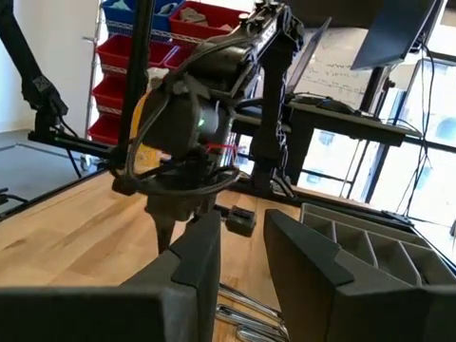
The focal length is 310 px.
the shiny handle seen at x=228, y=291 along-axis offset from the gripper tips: 216 mm
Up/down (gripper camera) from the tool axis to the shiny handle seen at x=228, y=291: down
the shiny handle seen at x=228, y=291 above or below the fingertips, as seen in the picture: below
